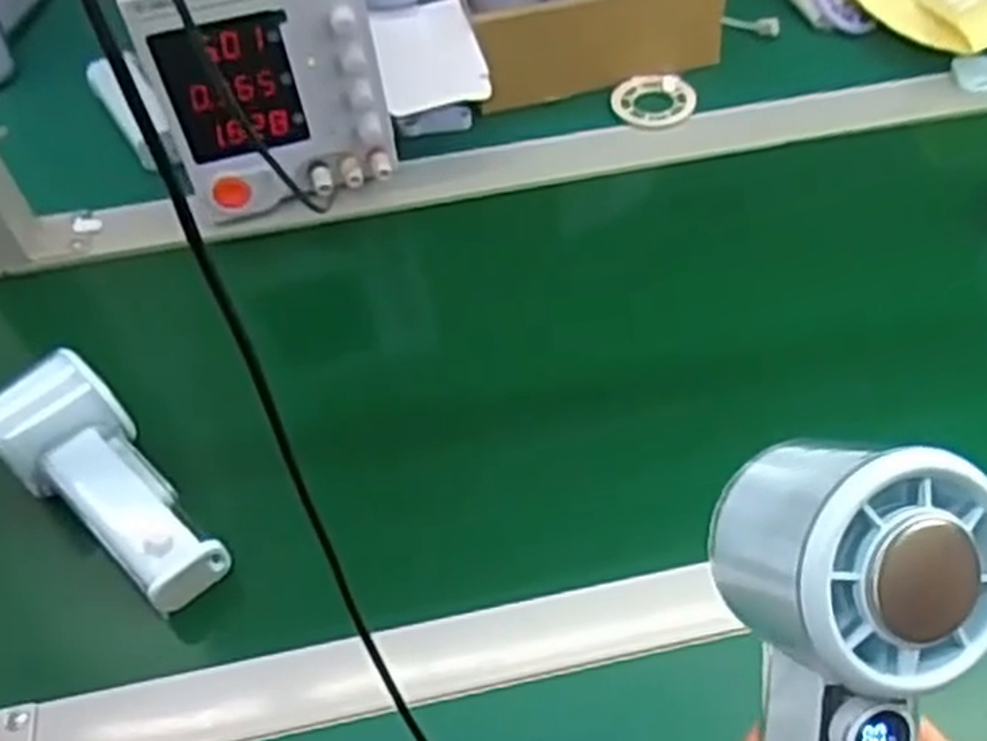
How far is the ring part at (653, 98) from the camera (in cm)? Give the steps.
Opposite edges: (610, 104), (697, 99)
Physical span ≈ 6.1 cm
Span in pixels = √((697 − 610)² + (104 − 99)²) = 87 px
Focal length ≈ 1020 px
Depth = focal length × physical span ÷ span in pixels = 1020 × 6.1 ÷ 87 = 71.5 cm
